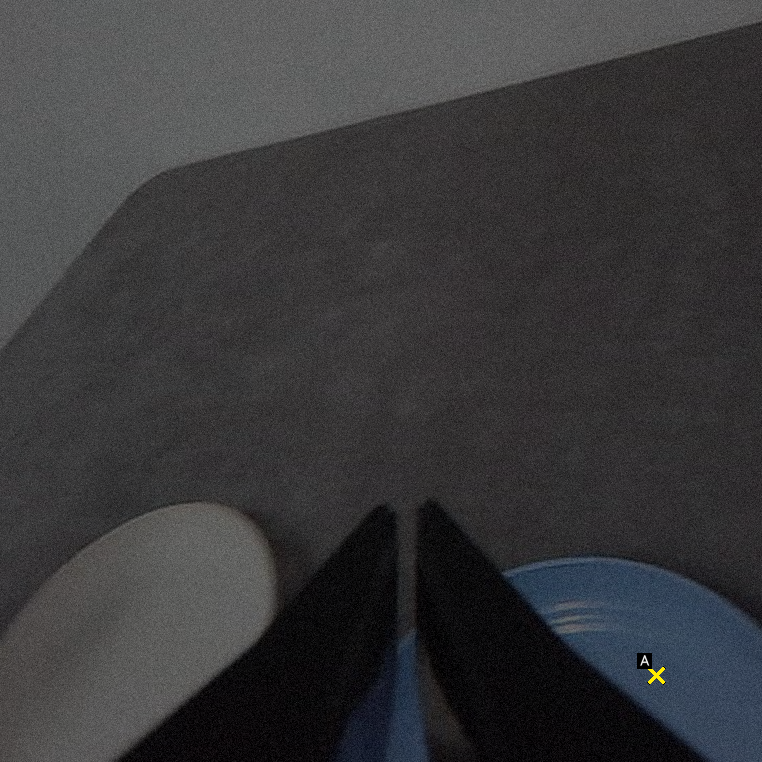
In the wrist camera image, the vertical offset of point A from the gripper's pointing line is 0.20 m down.
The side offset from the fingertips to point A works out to 0.10 m right.
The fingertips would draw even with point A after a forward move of 0.20 m.
